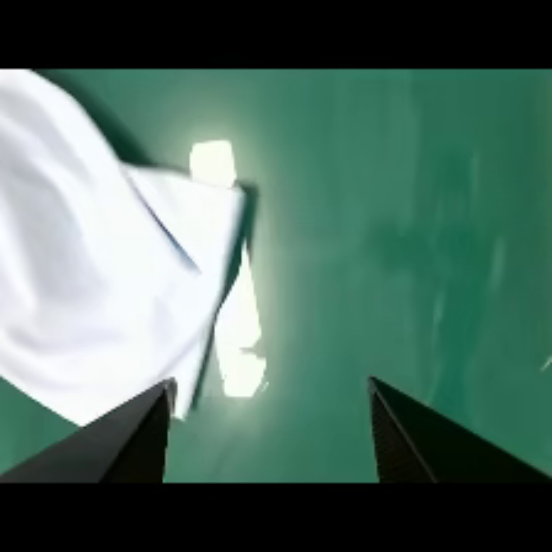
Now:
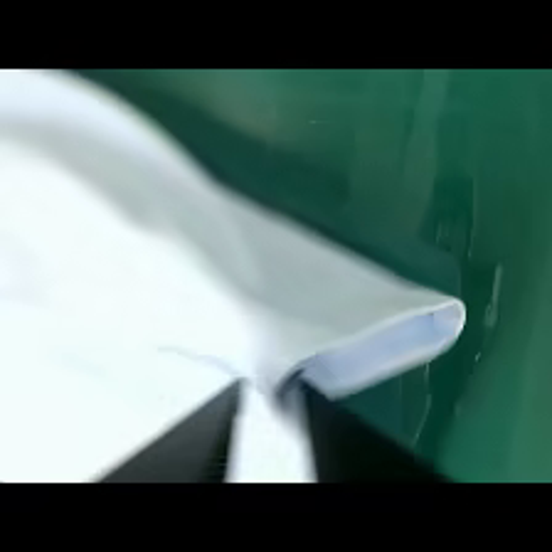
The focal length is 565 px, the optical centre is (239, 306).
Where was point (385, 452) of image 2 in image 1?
on the gripper
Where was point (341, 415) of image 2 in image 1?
on the gripper
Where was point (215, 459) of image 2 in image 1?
on the gripper
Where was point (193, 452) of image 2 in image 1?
on the gripper
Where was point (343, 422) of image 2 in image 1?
on the gripper
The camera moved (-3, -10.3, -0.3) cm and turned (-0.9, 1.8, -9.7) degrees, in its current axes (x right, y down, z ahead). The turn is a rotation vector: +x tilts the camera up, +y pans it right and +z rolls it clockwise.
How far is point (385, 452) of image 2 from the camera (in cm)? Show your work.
Same point in image 1: it moves with the camera, so can't triangulate
Estimated depth ≈ 11.7 cm
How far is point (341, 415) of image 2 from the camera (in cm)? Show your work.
Same point in image 1: it moves with the camera, so can't triangulate
Estimated depth ≈ 13.7 cm
